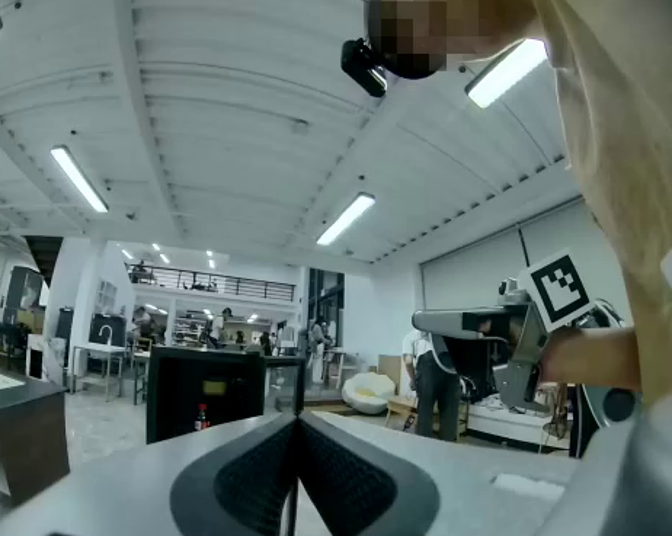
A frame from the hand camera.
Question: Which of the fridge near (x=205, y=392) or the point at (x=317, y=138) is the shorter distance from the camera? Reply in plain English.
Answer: It looks like the fridge near (x=205, y=392) is nearer.

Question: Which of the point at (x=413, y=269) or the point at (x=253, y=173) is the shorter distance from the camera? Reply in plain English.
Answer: It looks like the point at (x=253, y=173) is nearer.

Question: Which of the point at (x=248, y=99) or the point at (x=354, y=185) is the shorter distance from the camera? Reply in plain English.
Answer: It looks like the point at (x=248, y=99) is nearer.

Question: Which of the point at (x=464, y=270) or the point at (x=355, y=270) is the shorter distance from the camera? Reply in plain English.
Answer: It looks like the point at (x=464, y=270) is nearer.

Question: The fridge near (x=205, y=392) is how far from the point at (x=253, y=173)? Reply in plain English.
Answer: They're about 2.2 metres apart.

